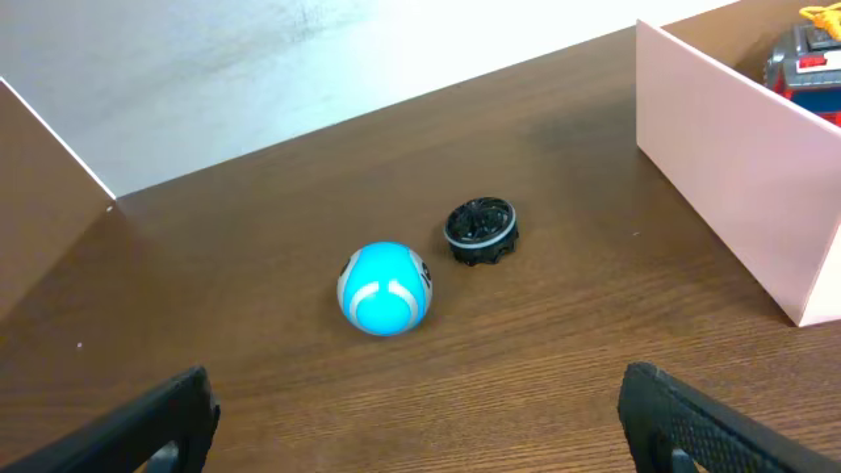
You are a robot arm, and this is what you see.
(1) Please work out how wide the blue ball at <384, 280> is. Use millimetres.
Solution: roughly 57 mm
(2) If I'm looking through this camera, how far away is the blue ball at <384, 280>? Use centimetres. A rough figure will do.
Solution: That's 25 cm.
